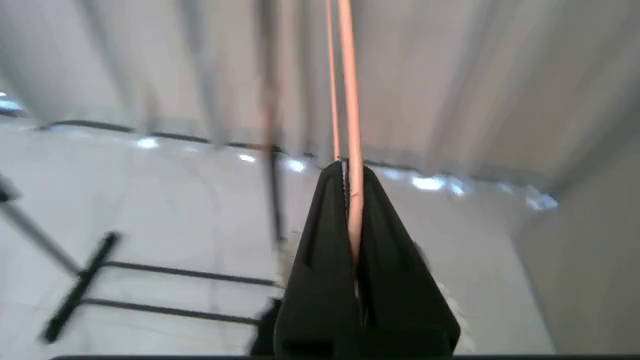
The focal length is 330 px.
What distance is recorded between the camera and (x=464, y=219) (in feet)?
4.759

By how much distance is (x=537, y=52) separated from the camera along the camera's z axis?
43.76 inches

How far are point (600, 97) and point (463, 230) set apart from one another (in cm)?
73.5

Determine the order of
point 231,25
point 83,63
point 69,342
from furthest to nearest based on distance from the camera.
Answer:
1. point 83,63
2. point 231,25
3. point 69,342

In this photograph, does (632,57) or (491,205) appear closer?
(632,57)

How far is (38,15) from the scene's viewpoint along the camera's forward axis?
4.229ft

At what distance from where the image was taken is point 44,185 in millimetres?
1425

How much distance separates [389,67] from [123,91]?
121.1cm

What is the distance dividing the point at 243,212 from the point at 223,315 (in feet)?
1.428

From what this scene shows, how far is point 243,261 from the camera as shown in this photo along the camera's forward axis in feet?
4.057

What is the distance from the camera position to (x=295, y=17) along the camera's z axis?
3.833 ft

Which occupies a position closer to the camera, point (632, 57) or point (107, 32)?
point (632, 57)

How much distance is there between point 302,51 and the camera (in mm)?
1236

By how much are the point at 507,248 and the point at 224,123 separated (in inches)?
54.71

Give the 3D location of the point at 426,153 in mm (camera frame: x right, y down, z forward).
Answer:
(504, -127, 1499)

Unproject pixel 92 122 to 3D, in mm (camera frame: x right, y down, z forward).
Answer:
(-1173, -305, 1669)

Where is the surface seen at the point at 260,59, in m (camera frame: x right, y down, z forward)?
(-0.233, -0.495, 1.316)

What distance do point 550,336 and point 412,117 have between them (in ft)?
3.121

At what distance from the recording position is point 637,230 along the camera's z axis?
0.893 m

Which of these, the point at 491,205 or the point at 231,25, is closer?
the point at 231,25

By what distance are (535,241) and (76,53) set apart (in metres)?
2.086

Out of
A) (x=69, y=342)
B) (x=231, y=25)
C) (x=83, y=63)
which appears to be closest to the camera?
(x=69, y=342)

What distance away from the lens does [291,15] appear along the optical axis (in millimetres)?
1170
